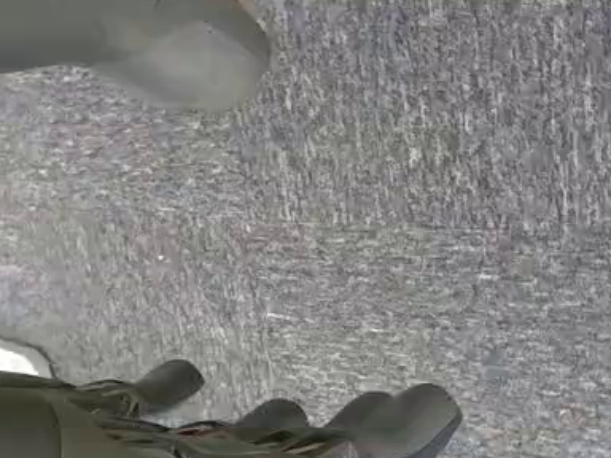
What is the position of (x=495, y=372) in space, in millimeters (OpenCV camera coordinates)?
(208, 159, 760)

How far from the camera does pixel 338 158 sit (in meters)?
0.785

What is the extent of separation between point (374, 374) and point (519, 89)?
1.264ft

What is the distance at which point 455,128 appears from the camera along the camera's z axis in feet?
2.292

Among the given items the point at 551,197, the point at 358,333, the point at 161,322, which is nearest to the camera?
the point at 551,197

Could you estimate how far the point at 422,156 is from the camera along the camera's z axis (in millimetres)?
728

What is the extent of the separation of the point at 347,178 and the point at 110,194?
0.415m

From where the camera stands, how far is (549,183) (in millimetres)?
664

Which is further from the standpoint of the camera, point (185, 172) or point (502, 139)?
point (185, 172)

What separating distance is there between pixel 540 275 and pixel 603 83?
0.192m

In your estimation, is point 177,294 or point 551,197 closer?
point 551,197

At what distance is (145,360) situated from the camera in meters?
1.110

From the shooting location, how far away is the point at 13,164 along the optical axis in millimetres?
1143

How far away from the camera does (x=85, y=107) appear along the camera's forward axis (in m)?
0.996

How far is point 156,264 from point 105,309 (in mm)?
173

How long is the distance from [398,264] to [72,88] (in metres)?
0.549

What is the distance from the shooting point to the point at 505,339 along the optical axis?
2.429 feet

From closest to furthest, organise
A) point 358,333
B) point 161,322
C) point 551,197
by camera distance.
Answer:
point 551,197, point 358,333, point 161,322

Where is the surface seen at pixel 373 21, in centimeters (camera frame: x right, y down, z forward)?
(6.6, -20.7, 71.3)

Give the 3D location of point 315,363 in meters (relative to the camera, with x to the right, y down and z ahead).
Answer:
(0.012, 0.179, 0.905)

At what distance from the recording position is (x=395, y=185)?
29.72 inches

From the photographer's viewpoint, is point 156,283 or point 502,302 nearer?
point 502,302
